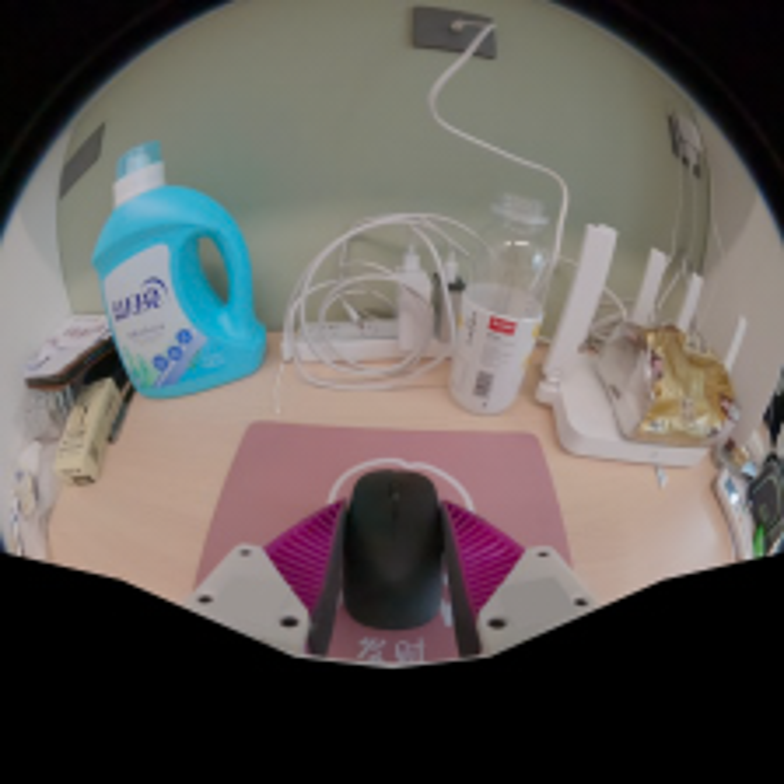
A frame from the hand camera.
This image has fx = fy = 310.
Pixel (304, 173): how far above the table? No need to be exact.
~19 cm

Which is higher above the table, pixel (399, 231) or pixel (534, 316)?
pixel (399, 231)

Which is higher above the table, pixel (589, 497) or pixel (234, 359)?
pixel (234, 359)

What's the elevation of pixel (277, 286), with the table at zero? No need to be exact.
~6 cm

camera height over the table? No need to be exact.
~20 cm

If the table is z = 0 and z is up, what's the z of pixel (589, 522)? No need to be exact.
~0 cm

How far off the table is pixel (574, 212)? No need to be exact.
~18 cm

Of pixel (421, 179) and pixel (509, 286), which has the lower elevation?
pixel (509, 286)

